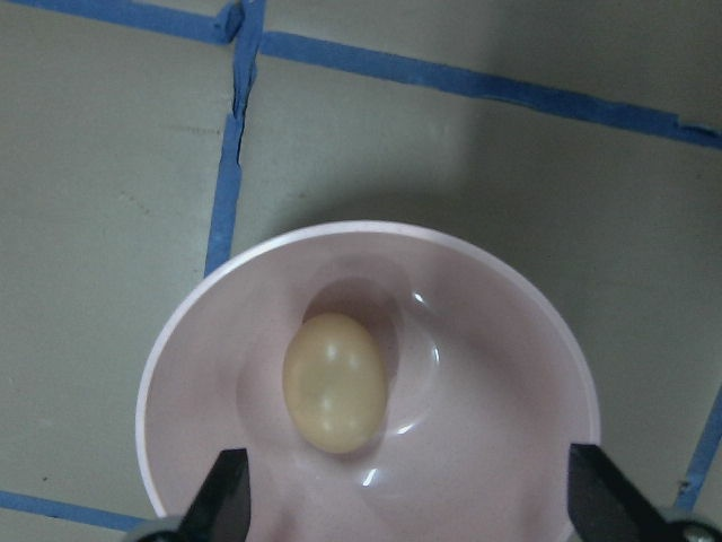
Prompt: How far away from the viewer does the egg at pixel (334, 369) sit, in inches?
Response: 7.9 inches

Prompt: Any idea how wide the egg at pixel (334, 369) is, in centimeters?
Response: 4.1 centimeters

